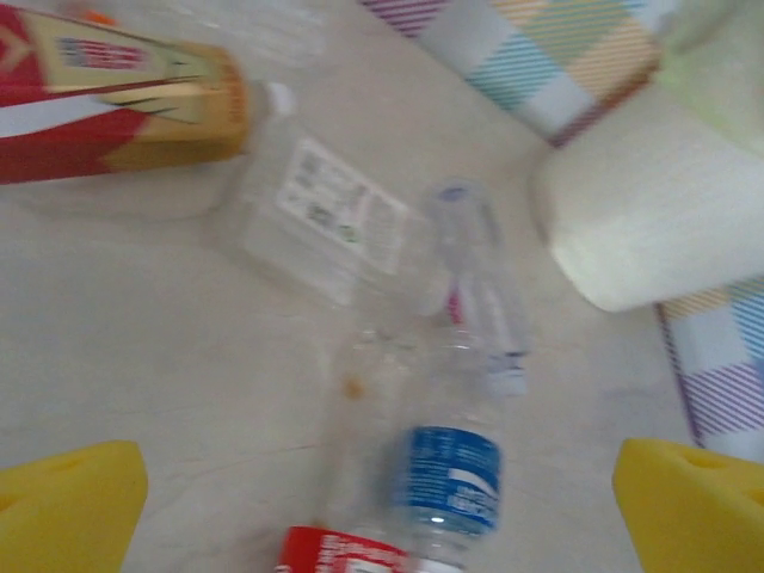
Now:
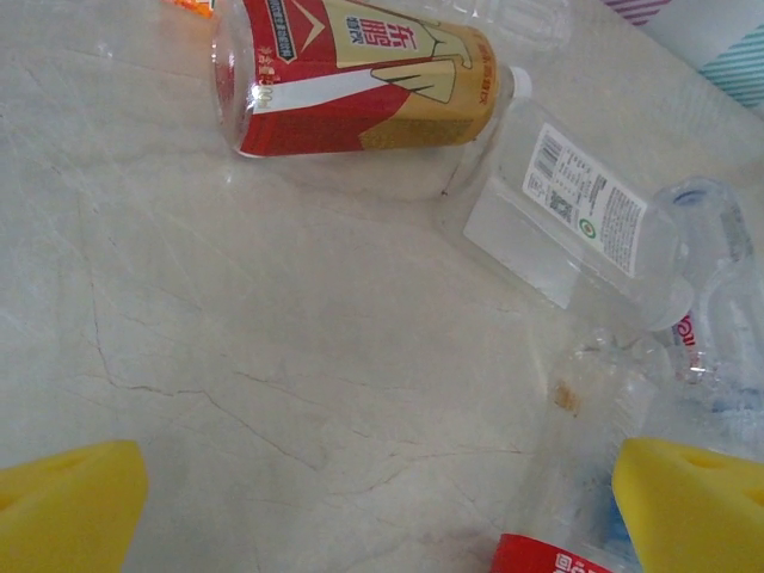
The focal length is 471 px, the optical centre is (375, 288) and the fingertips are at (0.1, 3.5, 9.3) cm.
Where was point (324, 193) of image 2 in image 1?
[75, 219]
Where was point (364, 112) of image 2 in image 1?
[97, 138]
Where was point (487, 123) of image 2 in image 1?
[247, 139]
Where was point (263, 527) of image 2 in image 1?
out of view
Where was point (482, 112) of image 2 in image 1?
[237, 130]
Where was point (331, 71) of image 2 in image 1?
[42, 97]
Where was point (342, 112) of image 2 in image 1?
[68, 139]
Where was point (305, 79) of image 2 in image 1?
[7, 106]
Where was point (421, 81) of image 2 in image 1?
[161, 104]
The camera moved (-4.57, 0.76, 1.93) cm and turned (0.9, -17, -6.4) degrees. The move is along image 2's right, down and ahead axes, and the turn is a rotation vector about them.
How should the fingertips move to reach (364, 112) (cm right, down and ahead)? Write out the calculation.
Match in image 1: (97, 138)
Lens distortion: small
Without the rotation = (97, 138) rotated by (-0.9, 17, 6.4) degrees = (277, 143)
Parallax in x = 277 - 364 = -87 px
Pixels from centre = 277 - 375 = -98 px
Depth = (focal length · move right - pixels from centre · move ahead) / parallax = (471 · (-4.57) - (-98) · 1.93) / (-87) = (-2152.47 - (-189.14)) / (-87) = -1963.33 / (-87) = 22.6 cm
Right of the camera = (x - centre x) · depth / focal length = (364 - 375) · 22.6 / 471 = -0.5 cm
Down from the camera = (y - centre y) · depth / focal length = (112 - 288) · 22.6 / 471 = -8.4 cm
Offset = (right, down, depth) - fingertips = (-0.5, -8.4, 22.6) - (0.1, 3.5, 9.3) = (-0.6, -11.9, 13.3) cm
Would closing now pinch that exact spot? no
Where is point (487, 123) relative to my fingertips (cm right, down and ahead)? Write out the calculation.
Match in image 1: (247, 139)
Lens distortion: small
Without the rotation = (247, 139) rotated by (-0.9, 17, 6.4) degrees = (406, 146)
Parallax in x = 406 - 487 = -81 px
Pixels from centre = 406 - 375 = 31 px
Depth = (focal length · move right - pixels from centre · move ahead) / parallax = (471 · (-4.57) - 31 · 1.93) / (-81) = (-2152.47 - 59.83) / (-81) = -2212.3 / (-81) = 27.3 cm
Right of the camera = (x - centre x) · depth / focal length = (487 - 375) · 27.3 / 471 = 6.5 cm
Down from the camera = (y - centre y) · depth / focal length = (123 - 288) · 27.3 / 471 = -9.6 cm
Offset = (right, down, depth) - fingertips = (6.5, -9.6, 27.3) - (0.1, 3.5, 9.3) = (6.4, -13.1, 18.0) cm
Would closing now pinch that exact spot? no
